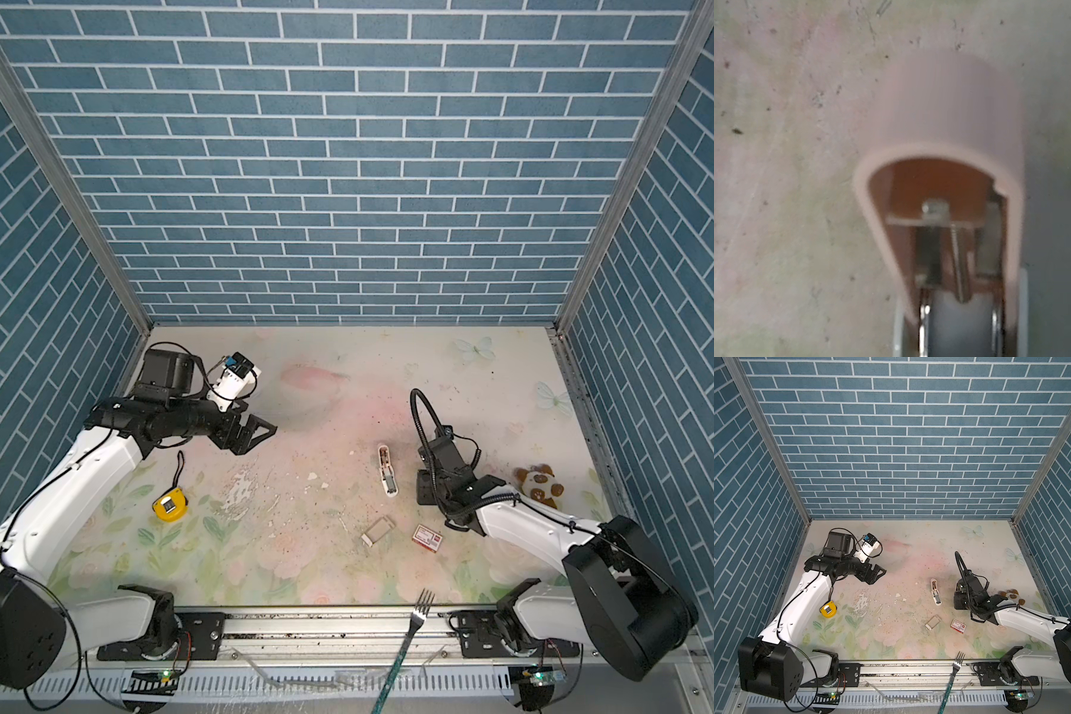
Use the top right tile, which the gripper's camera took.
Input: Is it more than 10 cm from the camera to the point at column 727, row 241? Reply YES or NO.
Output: YES
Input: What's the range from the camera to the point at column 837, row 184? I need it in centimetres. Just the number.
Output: 13.3
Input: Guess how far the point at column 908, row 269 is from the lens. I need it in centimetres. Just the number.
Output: 8.6
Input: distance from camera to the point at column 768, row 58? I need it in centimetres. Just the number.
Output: 14.2
